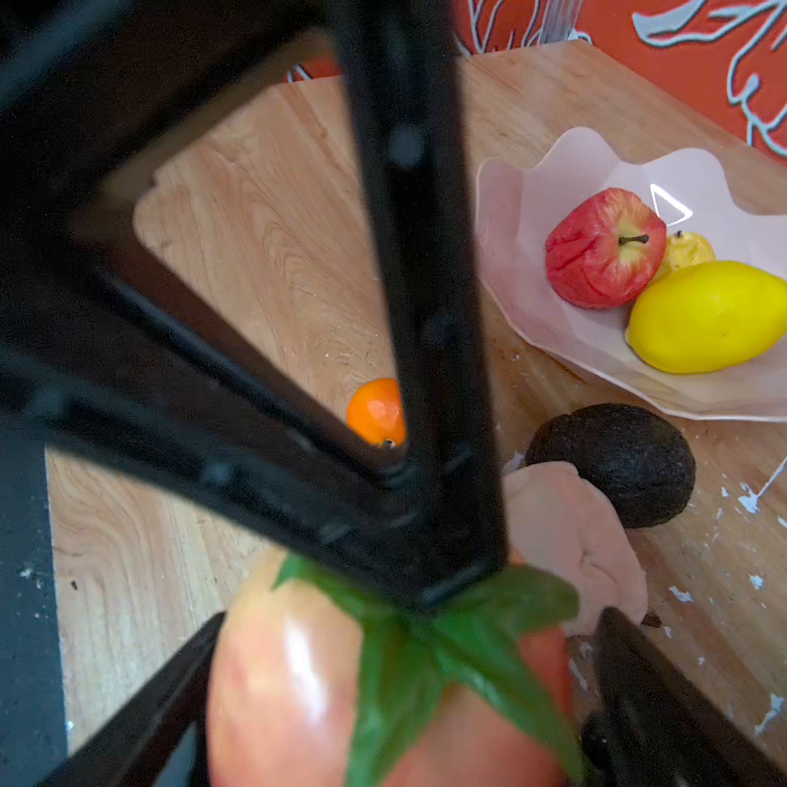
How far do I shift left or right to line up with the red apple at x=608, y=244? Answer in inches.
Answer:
5 inches right
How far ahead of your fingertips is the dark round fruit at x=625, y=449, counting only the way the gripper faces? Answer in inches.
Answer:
4 inches
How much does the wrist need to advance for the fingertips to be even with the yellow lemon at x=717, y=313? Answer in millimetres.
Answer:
181 millimetres
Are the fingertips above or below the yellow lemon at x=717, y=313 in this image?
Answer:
below
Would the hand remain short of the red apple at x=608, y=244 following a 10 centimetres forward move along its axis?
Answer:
yes
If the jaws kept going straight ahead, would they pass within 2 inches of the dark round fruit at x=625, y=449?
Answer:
no
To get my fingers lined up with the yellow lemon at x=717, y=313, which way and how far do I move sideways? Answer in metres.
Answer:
0.17 metres right
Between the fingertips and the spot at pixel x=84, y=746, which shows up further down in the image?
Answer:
the spot at pixel x=84, y=746
